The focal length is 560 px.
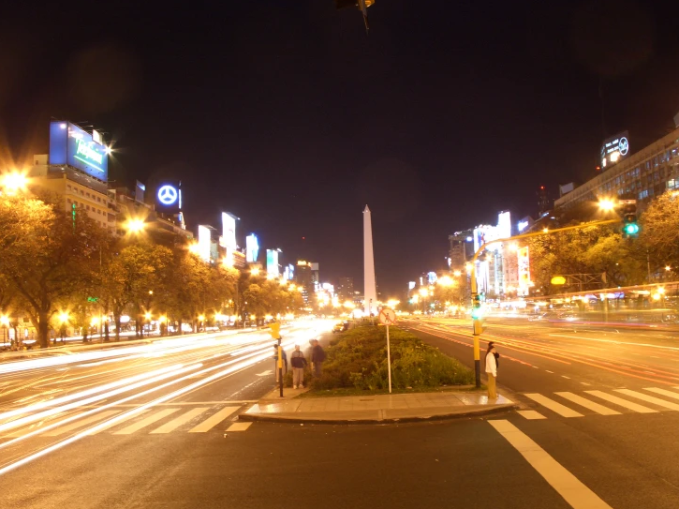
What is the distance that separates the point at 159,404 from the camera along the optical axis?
17599 mm

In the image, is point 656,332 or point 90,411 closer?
point 90,411

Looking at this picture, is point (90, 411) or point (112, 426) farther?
point (90, 411)

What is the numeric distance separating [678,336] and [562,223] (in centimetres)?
3210

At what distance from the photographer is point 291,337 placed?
2566 inches

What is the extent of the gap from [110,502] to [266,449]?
12.0 ft

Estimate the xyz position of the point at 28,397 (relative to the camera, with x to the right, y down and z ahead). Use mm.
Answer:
(-11237, 5181, 20077)

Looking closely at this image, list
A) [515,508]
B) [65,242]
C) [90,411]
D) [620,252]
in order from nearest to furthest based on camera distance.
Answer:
[515,508] < [90,411] < [65,242] < [620,252]

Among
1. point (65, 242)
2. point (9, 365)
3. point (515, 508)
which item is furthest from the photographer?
point (65, 242)

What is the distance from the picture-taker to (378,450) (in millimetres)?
10401

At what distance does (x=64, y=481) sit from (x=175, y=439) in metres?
3.34

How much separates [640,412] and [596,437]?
3186mm

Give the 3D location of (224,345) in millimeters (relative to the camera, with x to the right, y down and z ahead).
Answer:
(-11184, 8828, 53917)

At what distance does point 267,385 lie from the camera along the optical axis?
22141mm

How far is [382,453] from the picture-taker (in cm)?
1018

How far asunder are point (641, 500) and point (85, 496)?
7588mm

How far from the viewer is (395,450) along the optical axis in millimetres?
10354

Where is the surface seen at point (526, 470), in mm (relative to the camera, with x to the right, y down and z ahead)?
(2927, 3366, 8664)

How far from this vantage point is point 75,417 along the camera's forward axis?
15454mm

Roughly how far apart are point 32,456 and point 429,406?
9.19 metres

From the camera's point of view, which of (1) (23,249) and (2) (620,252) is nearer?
(1) (23,249)

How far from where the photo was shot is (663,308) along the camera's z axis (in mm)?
51911

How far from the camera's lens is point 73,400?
62.4 ft
